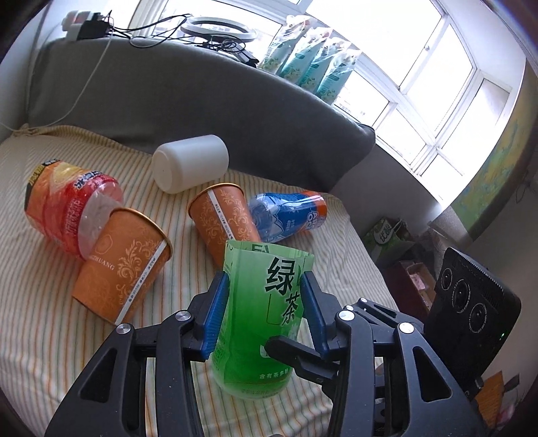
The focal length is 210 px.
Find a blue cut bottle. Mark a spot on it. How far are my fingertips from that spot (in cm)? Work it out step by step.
Where the fingertips would meet: pixel (264, 277), depth ~ 13.1 cm
Blue cut bottle: pixel (289, 215), depth ~ 25.5 cm
Ahead = object depth - fingertip depth = 25.5 - 13.1 = 12.4 cm
Right of the fingertips ~ 3.0 cm
Down from the fingertips ~ -4.4 cm
Straight-line distance = sqrt(ahead**2 + right**2 + down**2) = sqrt(12.4**2 + 3.0**2 + (-4.4)**2) = 13.5 cm
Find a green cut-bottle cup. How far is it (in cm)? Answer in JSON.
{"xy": [265, 313], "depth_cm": 10.8}
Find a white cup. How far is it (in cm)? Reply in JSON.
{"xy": [190, 163], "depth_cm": 23.9}
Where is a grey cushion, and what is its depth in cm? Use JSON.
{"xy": [201, 101], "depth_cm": 30.9}
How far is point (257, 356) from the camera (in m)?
0.106
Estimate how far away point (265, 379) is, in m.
0.107
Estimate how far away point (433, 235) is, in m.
0.826
